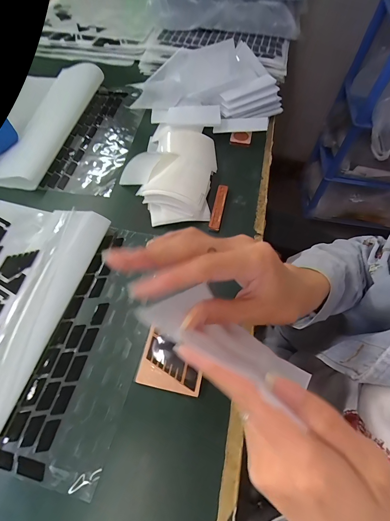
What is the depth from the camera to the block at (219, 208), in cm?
32.6
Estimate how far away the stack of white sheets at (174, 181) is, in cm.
34.7
